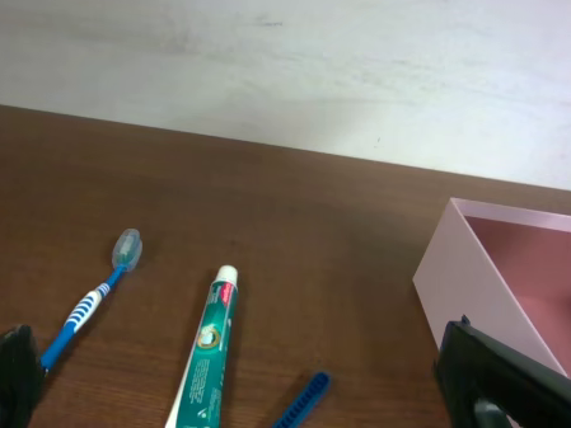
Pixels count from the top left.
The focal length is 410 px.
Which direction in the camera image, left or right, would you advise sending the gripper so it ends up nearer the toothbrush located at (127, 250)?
left
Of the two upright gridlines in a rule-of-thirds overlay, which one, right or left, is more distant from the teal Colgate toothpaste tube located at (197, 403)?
right
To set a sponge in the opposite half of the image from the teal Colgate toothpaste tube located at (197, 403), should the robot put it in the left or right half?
right
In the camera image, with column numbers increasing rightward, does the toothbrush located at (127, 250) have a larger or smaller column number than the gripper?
smaller
